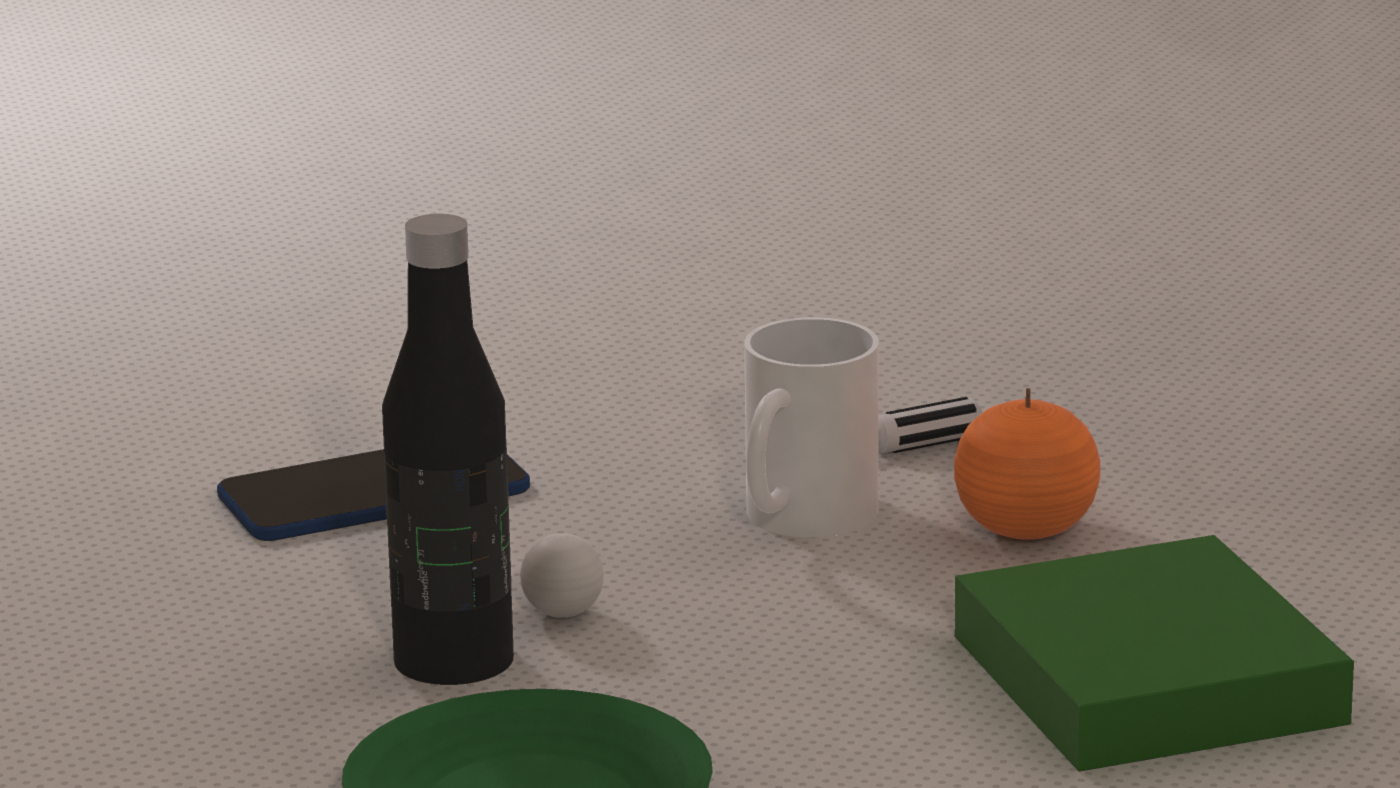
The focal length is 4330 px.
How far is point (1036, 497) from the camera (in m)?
2.250
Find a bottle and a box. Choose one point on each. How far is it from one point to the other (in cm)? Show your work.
Bottle: at (446, 475), depth: about 209.5 cm
Box: at (1152, 652), depth: about 207.9 cm
Gap in the image plane: about 35.0 cm
Depth gap = 209.5 - 207.9 = 1.6 cm
Distance = sqrt(gap in the image plane^2 + depth gap^2) = sqrt(35.0^2 + 1.6^2) = 35.0 cm
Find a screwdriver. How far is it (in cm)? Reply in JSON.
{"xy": [926, 424], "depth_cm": 239.4}
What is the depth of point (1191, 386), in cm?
248.2
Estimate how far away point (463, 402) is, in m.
2.087
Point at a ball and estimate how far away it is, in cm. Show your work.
Pixel: (562, 575)
Opposite edges: (533, 605), (591, 546)
Span in pixels = sqrt((591 - 533)^2 + (605 - 546)^2) = 83 px
Physical span: about 4.2 cm
Depth = focal length * physical span / span in pixels = 4330 * 4.2 / 83 = 219.1 cm
